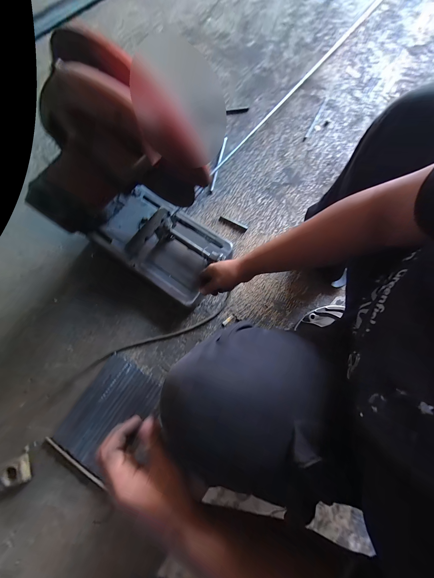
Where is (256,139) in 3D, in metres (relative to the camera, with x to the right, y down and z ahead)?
(0.161, -0.606, 0.809)

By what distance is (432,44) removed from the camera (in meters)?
0.942

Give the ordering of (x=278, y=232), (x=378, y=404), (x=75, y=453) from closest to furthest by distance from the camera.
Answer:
1. (x=378, y=404)
2. (x=75, y=453)
3. (x=278, y=232)

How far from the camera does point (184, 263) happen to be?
63.3 centimetres

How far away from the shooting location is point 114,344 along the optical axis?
2.055ft

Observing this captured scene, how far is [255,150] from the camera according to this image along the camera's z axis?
80.1cm

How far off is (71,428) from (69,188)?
608 millimetres

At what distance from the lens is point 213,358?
0.214 m

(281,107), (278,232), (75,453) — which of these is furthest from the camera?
(281,107)

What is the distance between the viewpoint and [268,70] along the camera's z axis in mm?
900

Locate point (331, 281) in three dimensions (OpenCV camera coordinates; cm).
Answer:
(38.5, -2.7, 67.5)

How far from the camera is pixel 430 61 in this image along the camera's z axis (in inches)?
36.69

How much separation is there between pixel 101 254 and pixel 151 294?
20.3 cm

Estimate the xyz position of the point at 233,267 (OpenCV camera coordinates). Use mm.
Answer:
(33, -44, 403)

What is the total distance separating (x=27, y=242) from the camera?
0.709 m

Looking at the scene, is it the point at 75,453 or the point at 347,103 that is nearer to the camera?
the point at 75,453

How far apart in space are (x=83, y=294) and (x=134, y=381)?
0.319 m

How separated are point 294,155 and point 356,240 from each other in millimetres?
687

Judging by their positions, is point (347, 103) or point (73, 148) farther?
point (347, 103)

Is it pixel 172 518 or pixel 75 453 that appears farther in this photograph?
pixel 75 453

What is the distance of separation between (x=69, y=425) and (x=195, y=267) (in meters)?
0.564

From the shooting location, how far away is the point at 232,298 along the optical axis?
673 mm

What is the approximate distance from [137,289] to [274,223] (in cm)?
54.3
